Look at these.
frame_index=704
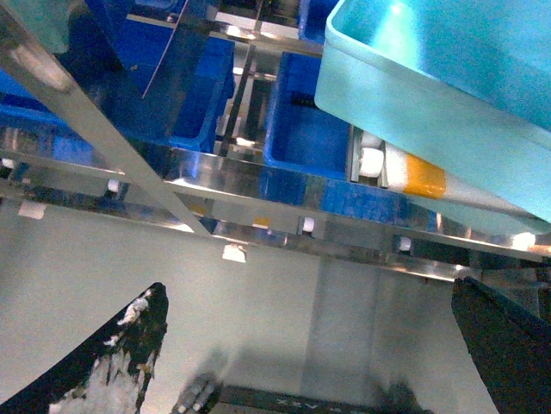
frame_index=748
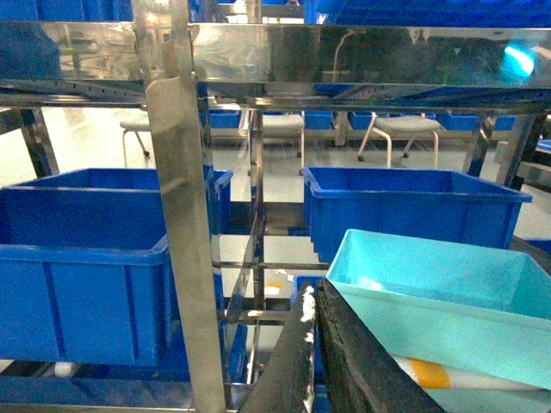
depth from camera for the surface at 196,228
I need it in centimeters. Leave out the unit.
29.3
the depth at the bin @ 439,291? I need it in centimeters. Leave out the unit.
67.1
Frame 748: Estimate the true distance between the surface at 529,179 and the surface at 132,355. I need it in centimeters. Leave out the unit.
103.6
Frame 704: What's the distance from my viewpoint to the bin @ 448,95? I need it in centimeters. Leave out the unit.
26.3
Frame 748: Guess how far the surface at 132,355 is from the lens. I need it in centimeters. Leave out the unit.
44.8
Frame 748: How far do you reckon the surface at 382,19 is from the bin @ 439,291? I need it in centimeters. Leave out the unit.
55.6
